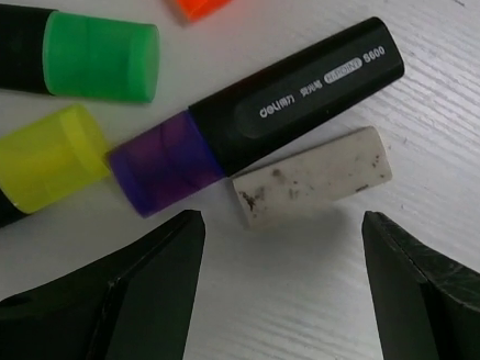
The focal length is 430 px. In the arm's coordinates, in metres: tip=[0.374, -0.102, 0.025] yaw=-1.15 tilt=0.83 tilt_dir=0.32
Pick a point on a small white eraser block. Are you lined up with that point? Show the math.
Small white eraser block: pixel (347, 166)
Spot straight below the gripper: (281, 219)
Gap right in the picture ≈ 0.023 m
Gap up in the picture ≈ 0.018 m
Picture right, in the arm's axes = (cos(yaw), sin(yaw)) = (cos(-1.15), sin(-1.15)) = (0.408, -0.913)
Picture up, in the arm's axes = (-sin(yaw), cos(yaw)) = (0.913, 0.408)
Move = gap right × picture right + gap up × picture up = 0.023 × (0.408, -0.913) + 0.018 × (0.913, 0.408) = (0.026, -0.014) m
New position = tip + move = (0.374, -0.102) + (0.026, -0.014) = (0.400, -0.116) m
Distance to move = √(0.026² + (-0.014)²) = 0.030 m
Lined up (within 0.02 m)? 0.030 ≥ 0.02, so no
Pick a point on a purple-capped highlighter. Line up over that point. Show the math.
Purple-capped highlighter: pixel (245, 122)
Spot straight below the gripper: (281, 219)
Gap right in the picture ≈ -0.012 m
Gap up in the picture ≈ 0.034 m
Picture right, in the arm's axes = (cos(yaw), sin(yaw)) = (cos(-1.15), sin(-1.15)) = (0.408, -0.913)
Picture up, in the arm's axes = (-sin(yaw), cos(yaw)) = (0.913, 0.408)
Move = gap right × picture right + gap up × picture up = -0.012 × (0.408, -0.913) + 0.034 × (0.913, 0.408) = (0.026, 0.025) m
New position = tip + move = (0.374, -0.102) + (0.026, 0.025) = (0.400, -0.077) m
Distance to move = √(0.026² + 0.025²) = 0.036 m
Lined up before the move (within 0.02 m)? 0.036 ≥ 0.02, so no
